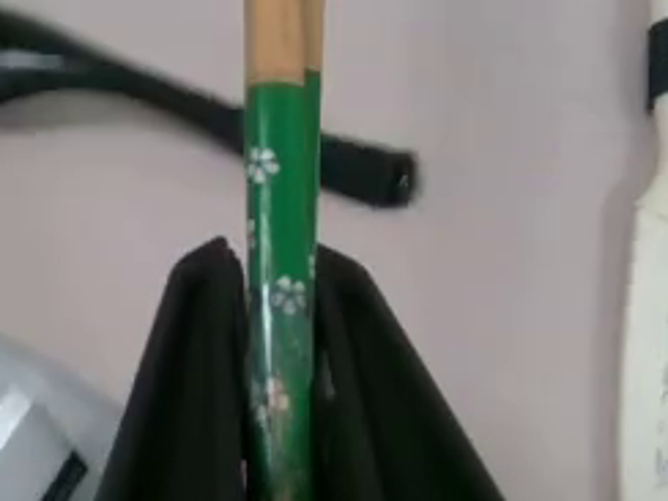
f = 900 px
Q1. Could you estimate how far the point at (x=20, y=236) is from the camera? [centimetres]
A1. Its depth is about 22.8 cm.

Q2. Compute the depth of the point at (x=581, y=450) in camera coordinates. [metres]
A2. 0.219 m or so.

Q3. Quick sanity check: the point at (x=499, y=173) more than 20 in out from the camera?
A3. No.

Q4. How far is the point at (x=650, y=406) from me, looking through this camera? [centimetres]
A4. It's roughly 21.7 cm from the lens.

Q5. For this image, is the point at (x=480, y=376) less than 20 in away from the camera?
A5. Yes.

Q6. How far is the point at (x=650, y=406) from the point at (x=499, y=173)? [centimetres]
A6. Best guess: 7.2 cm.

